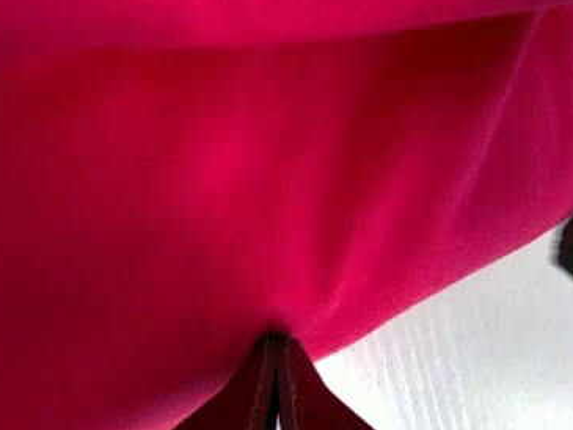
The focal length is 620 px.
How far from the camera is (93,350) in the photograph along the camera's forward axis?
125 mm

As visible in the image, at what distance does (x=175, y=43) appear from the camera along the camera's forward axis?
11.4 cm

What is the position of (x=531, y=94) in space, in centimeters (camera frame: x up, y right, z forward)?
(3.1, 6.4, 16.5)

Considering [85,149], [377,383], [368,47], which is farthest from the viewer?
[377,383]

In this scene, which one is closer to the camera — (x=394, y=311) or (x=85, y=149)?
(x=85, y=149)

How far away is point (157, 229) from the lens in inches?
5.02

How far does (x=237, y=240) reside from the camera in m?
0.135

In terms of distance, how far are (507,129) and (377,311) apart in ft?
0.190

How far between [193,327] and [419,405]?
127mm

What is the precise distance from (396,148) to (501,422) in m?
0.162

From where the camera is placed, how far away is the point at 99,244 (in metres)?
0.123

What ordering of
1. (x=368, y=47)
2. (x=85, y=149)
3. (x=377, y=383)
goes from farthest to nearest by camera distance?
(x=377, y=383) > (x=368, y=47) > (x=85, y=149)

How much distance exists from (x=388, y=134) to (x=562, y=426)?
0.204m

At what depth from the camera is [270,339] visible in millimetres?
137

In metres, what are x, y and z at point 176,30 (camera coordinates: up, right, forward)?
(0.032, -0.019, 0.112)

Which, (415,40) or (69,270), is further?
(415,40)

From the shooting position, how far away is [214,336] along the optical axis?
135 mm

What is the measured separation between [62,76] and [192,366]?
65mm

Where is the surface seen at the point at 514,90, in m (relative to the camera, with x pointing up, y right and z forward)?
(0.032, 0.058, 0.161)

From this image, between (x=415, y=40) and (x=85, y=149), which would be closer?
(x=85, y=149)

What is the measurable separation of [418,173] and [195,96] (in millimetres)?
57

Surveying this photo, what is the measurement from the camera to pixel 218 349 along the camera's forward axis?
136mm

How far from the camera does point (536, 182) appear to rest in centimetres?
16.8
